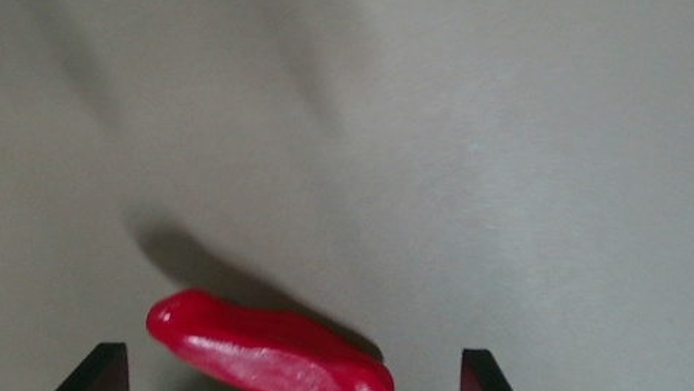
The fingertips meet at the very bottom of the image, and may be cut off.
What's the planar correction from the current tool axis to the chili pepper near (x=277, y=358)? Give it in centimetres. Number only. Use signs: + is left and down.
(1.3, 2.8)
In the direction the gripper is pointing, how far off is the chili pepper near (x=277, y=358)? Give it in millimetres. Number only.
80
